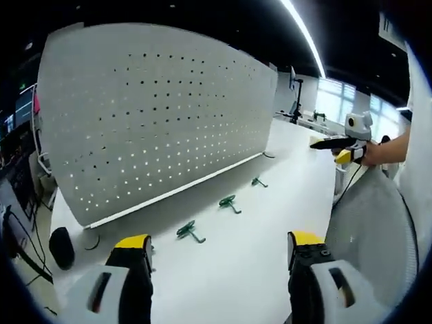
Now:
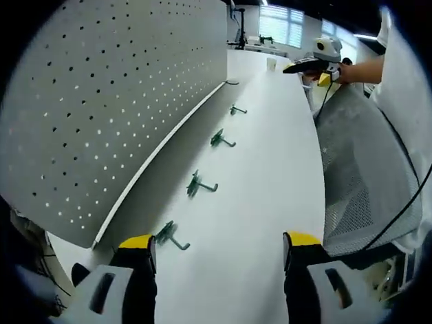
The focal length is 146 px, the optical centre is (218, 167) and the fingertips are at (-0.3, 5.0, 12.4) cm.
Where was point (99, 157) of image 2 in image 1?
[125, 172]
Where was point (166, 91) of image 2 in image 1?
[207, 144]
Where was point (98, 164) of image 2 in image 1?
[121, 177]
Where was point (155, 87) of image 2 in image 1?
[198, 138]
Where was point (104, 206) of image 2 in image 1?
[112, 208]
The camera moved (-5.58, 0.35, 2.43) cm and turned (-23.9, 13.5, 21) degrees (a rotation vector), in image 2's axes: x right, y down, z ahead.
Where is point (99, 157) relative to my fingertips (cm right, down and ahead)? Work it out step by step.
In image 1: (125, 172)
Lens distortion: too large to triangulate
Estimated depth ≈ 15.9 cm
Right of the camera ≈ -17.4 cm
Down from the camera ≈ -1.5 cm
From the fingertips = (right, down, depth) - fingertips = (-17.4, -1.5, 15.9) - (-0.3, 5.0, 12.4) = (-17.1, -6.5, 3.5) cm
If I closed now, would that point be between the fingertips? no
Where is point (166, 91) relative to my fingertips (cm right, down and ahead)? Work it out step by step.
In image 1: (207, 144)
Lens distortion: too large to triangulate
Estimated depth ≈ 25.6 cm
Right of the camera ≈ -10.6 cm
Down from the camera ≈ -15.8 cm
From the fingertips = (right, down, depth) - fingertips = (-10.6, -15.8, 25.6) - (-0.3, 5.0, 12.4) = (-10.3, -20.8, 13.2) cm
If I closed now, would that point be between the fingertips? no
